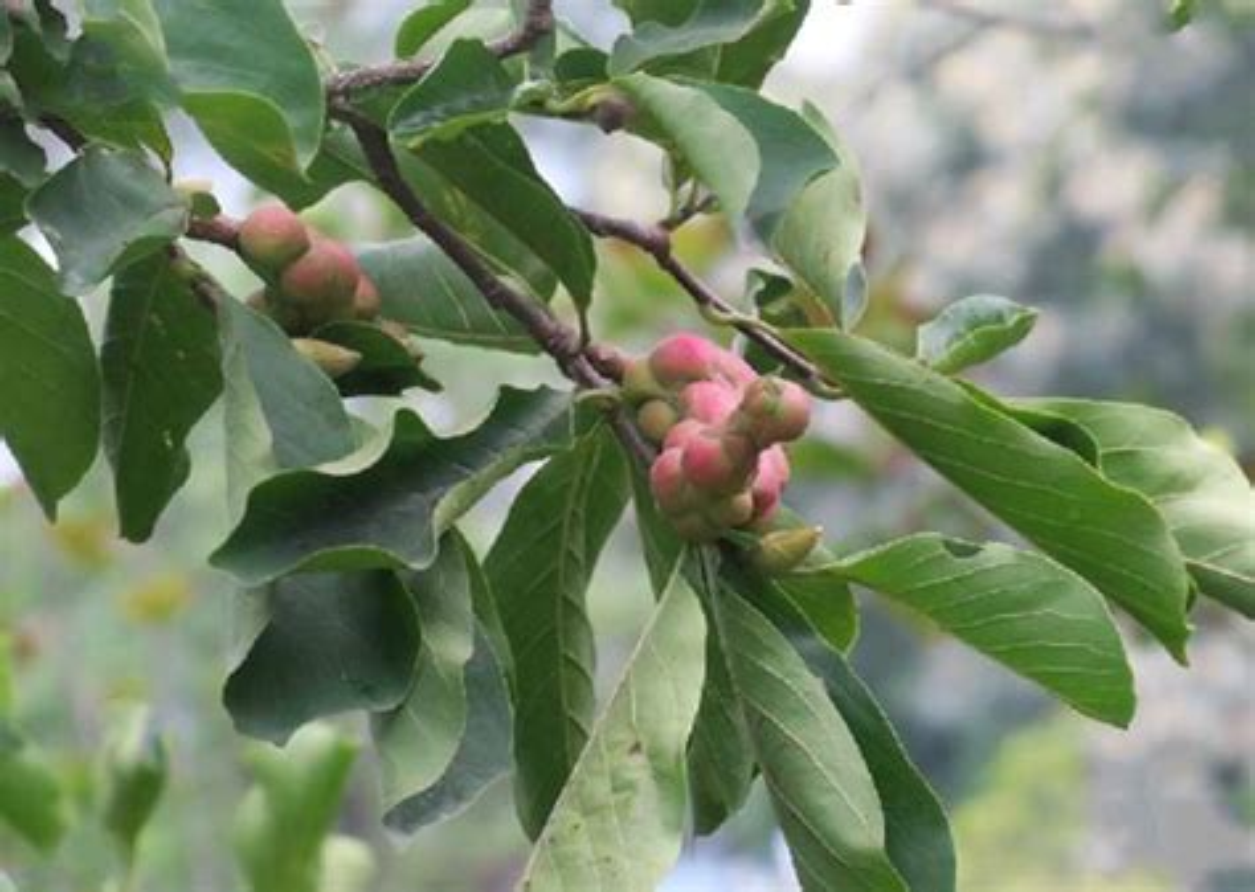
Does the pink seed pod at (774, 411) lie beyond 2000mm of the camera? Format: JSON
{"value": false}

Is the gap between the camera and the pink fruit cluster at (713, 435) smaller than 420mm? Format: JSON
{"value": false}

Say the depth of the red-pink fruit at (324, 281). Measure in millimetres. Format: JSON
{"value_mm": 925}

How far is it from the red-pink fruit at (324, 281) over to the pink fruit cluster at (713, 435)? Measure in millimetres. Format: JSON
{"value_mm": 108}

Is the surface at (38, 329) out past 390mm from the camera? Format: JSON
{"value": true}

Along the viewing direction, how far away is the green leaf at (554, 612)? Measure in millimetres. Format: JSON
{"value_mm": 965}

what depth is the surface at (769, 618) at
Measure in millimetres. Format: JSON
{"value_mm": 912}

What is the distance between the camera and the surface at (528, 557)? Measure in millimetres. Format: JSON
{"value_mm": 966}

